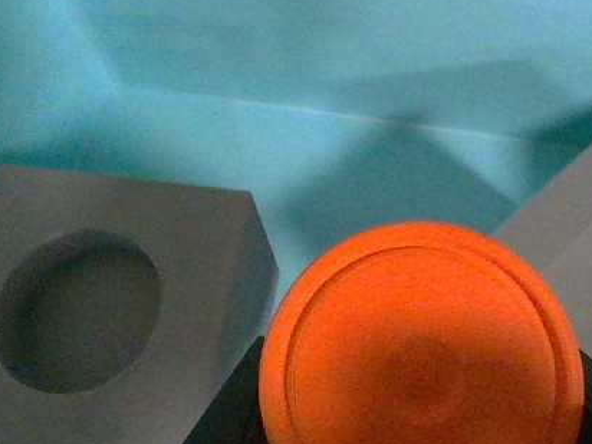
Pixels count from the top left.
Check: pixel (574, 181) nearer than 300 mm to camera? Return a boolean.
true
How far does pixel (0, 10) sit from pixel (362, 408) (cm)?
21.9 cm
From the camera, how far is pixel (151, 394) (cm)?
16.2 cm
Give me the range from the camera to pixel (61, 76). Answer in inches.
10.4 in
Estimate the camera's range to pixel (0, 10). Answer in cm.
22.6 cm
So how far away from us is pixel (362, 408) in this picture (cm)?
8.0 cm
